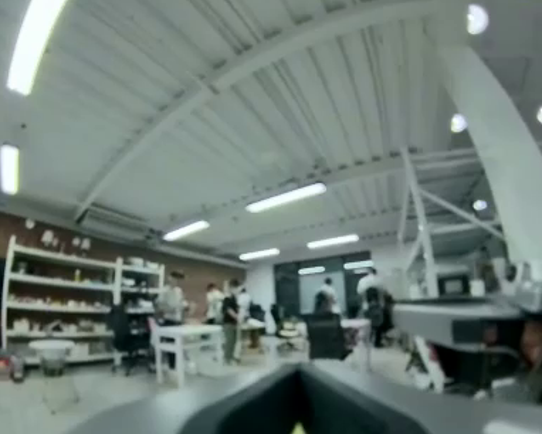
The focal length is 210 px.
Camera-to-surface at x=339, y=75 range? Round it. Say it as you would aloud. Six feet
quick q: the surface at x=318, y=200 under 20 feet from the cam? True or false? True
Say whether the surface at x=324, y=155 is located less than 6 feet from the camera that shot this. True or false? False
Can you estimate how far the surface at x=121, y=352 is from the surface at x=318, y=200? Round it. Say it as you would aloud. Fourteen feet
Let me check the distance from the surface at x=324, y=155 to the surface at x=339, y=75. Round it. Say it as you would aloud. Four feet
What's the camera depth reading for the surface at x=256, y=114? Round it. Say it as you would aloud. Seven feet
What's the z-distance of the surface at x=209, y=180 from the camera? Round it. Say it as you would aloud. Eleven feet
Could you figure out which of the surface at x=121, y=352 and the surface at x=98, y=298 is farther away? The surface at x=98, y=298
